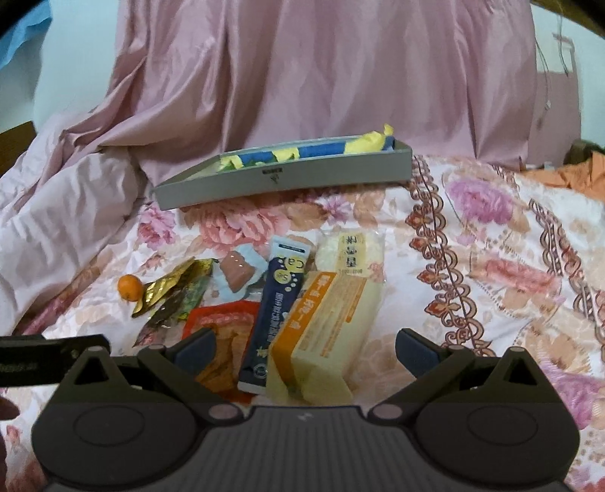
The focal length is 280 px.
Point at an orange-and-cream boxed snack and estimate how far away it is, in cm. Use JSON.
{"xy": [325, 337], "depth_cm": 17.3}
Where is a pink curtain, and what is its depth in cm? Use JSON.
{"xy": [321, 76], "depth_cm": 53.6}
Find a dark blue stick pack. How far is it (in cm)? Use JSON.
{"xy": [278, 303], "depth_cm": 25.0}
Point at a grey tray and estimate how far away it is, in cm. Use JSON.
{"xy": [287, 180], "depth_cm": 32.1}
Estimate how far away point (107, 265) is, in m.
0.41
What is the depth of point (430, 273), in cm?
28.0
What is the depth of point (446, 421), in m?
0.05
